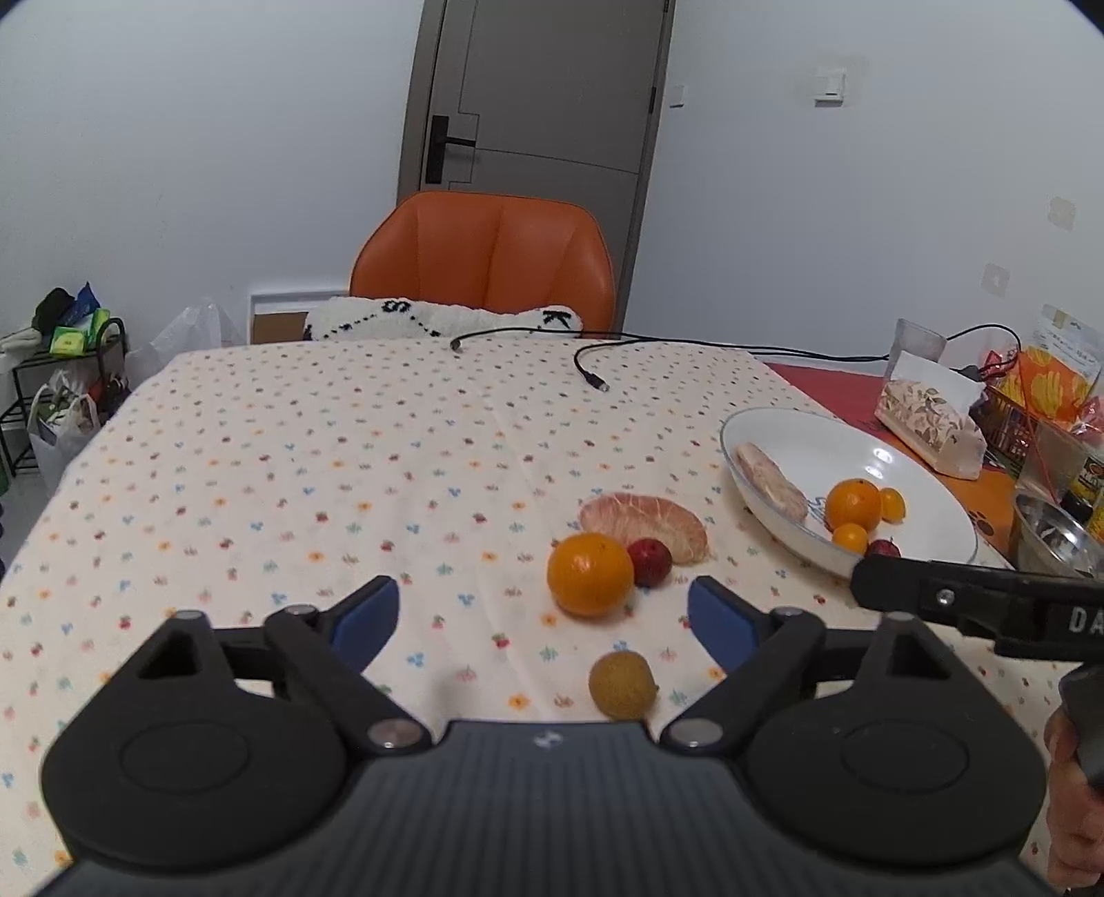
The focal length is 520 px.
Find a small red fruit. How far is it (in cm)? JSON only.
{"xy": [651, 563], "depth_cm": 24.5}
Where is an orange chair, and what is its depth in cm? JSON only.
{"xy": [487, 259], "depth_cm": 90.7}
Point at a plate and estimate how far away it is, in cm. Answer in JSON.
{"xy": [815, 449], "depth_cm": 37.9}
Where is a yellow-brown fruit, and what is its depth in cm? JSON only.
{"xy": [622, 684], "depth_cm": 17.8}
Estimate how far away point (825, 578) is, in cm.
26.8
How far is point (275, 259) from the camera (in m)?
1.42
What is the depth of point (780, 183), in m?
1.09
